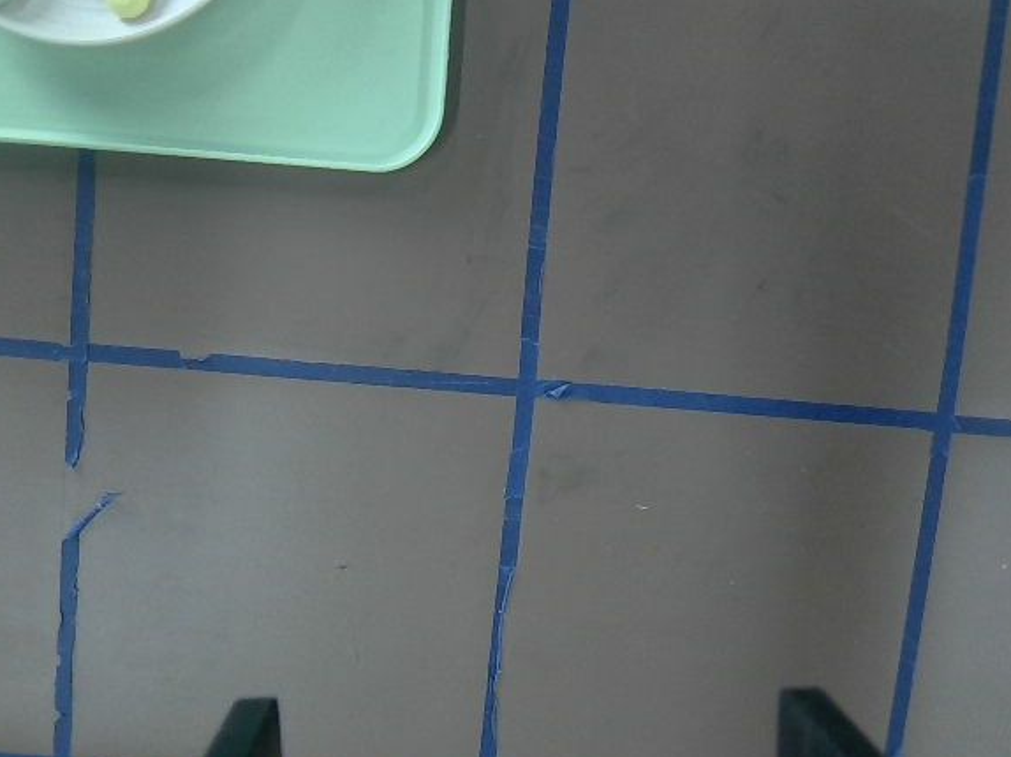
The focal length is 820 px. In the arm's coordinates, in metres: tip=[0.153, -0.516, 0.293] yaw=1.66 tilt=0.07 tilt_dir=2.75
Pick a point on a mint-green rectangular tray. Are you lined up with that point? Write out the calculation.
Mint-green rectangular tray: pixel (309, 80)
Going straight down, the gripper lands at: (473, 499)
Error right in the picture ≈ -0.082 m
Error up in the picture ≈ 0.224 m
Picture right, in the arm's axes = (cos(yaw), sin(yaw)) = (cos(1.66), sin(1.66)) = (-0.089, 0.996)
Picture up, in the arm's axes = (-sin(yaw), cos(yaw)) = (-0.996, -0.089)
Move = error right × picture right + error up × picture up = -0.082 × (-0.089, 0.996) + 0.224 × (-0.996, -0.089) = (-0.216, -0.102) m
New position = tip + move = (0.153, -0.516) + (-0.216, -0.102) = (-0.063, -0.618) m
Distance to move = √((-0.216)² + (-0.102)²) = 0.239 m
Lined up (within 0.02 m)? 0.239 ≥ 0.02, so no
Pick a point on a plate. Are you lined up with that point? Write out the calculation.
Plate: pixel (55, 18)
Going straight down, the gripper lands at: (473, 499)
Error right in the picture ≈ -0.210 m
Error up in the picture ≈ 0.256 m
Picture right, in the arm's axes = (cos(yaw), sin(yaw)) = (cos(1.66), sin(1.66)) = (-0.089, 0.996)
Picture up, in the arm's axes = (-sin(yaw), cos(yaw)) = (-0.996, -0.089)
Move = error right × picture right + error up × picture up = -0.210 × (-0.089, 0.996) + 0.256 × (-0.996, -0.089) = (-0.236, -0.232) m
New position = tip + move = (0.153, -0.516) + (-0.236, -0.232) = (-0.083, -0.748) m
Distance to move = √((-0.236)² + (-0.232)²) = 0.331 m
Lined up (within 0.02 m)? 0.331 ≥ 0.02, so no
